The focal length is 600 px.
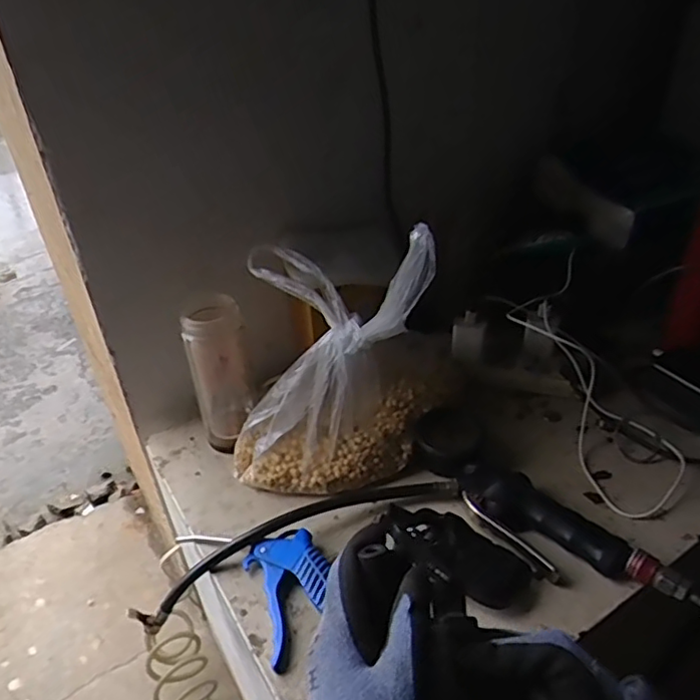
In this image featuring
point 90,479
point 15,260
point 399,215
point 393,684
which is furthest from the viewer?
point 15,260

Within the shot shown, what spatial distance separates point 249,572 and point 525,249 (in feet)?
1.578

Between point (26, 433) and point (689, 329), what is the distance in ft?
4.417

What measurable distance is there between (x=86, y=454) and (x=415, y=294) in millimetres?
1074

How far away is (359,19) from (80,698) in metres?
0.970

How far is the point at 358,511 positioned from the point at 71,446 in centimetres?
97.4

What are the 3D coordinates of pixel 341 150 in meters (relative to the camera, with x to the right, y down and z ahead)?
(-0.010, -0.223, 0.673)

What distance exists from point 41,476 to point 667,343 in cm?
121.7

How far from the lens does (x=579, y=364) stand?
2.123ft

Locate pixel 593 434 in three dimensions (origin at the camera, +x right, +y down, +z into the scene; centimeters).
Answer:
(26.9, 9.4, 66.5)

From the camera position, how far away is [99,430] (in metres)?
1.373

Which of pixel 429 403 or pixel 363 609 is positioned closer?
pixel 363 609

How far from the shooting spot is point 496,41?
71.1 cm

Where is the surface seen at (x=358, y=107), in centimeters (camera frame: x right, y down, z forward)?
(0.9, -26.0, 64.7)

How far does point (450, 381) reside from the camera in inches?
27.48

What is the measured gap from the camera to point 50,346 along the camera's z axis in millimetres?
1657

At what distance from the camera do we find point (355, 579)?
1.201 ft

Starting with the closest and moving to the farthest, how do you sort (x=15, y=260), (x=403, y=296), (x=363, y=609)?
(x=363, y=609), (x=403, y=296), (x=15, y=260)

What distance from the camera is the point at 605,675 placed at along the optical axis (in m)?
0.358

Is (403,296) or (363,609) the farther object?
(403,296)

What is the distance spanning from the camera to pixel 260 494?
24.59 inches

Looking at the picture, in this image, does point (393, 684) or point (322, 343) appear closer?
point (393, 684)

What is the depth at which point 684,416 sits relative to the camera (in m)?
0.642
